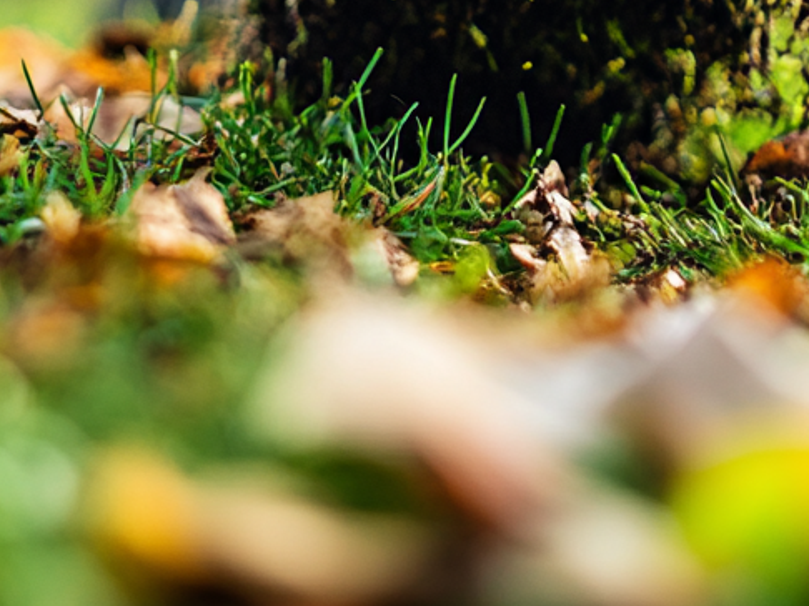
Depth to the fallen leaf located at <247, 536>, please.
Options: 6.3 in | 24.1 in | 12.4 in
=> 6.3 in
